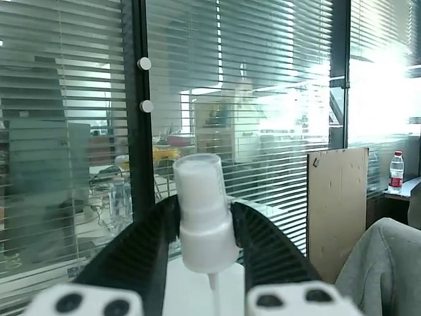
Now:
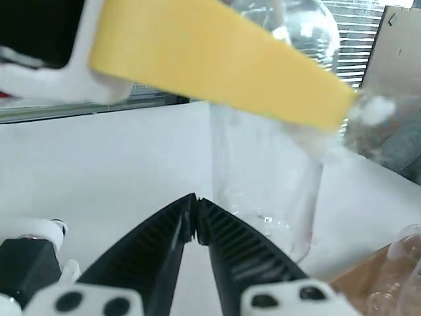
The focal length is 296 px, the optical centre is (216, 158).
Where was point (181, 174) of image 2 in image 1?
out of view
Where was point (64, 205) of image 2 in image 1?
out of view
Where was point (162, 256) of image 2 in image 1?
on the gripper
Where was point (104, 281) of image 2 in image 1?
on the gripper
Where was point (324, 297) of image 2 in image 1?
on the gripper
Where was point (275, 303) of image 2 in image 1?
on the gripper
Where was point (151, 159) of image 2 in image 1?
out of view
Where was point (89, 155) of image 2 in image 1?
out of view
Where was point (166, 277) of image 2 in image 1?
on the gripper
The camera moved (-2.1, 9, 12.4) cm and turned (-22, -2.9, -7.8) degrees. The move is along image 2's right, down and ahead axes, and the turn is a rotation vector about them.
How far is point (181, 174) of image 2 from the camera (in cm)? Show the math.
In image 1: out of view, so can't triangulate
Estimated depth ≈ 43.9 cm
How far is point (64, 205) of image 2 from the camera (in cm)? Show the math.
In image 1: out of view, so can't triangulate
Estimated depth ≈ 35.5 cm
